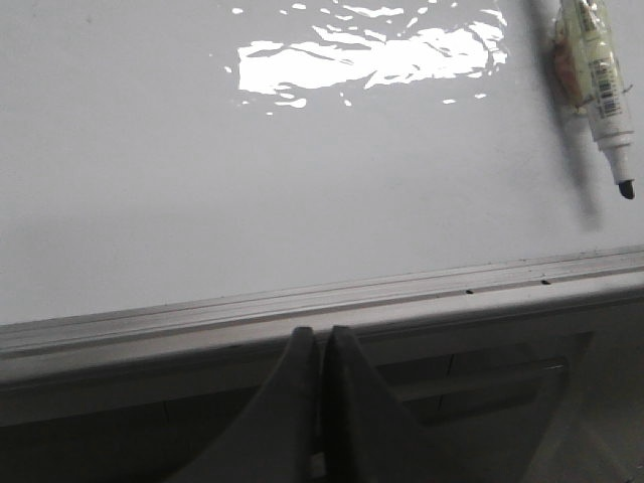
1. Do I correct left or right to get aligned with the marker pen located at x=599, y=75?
Right
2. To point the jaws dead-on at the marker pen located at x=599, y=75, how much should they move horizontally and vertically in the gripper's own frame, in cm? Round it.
Right by 12 cm, up by 5 cm
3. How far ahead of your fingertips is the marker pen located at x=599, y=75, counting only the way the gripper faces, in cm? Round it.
13 cm
